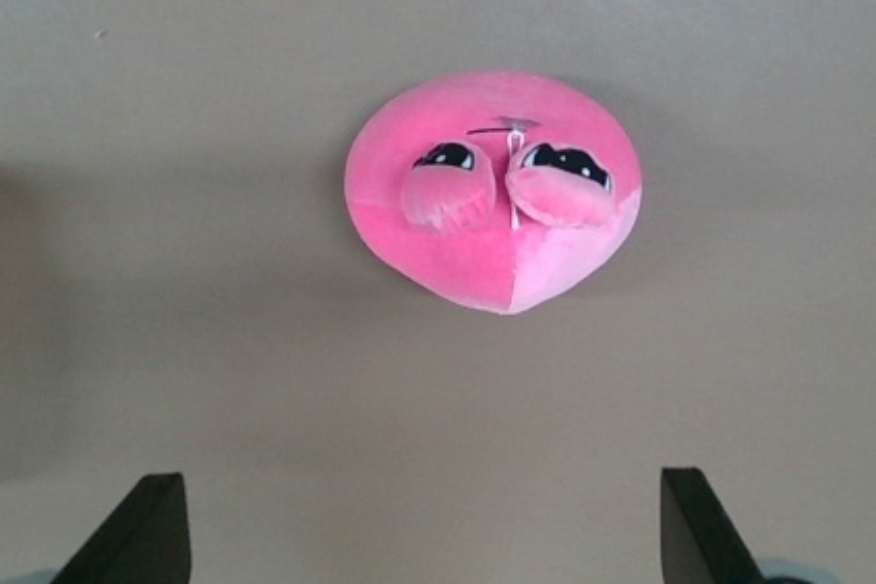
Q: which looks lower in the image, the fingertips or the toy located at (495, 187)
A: the fingertips
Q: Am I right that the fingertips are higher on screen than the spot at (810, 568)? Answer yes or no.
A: yes
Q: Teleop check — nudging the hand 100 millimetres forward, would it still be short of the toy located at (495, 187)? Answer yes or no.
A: yes
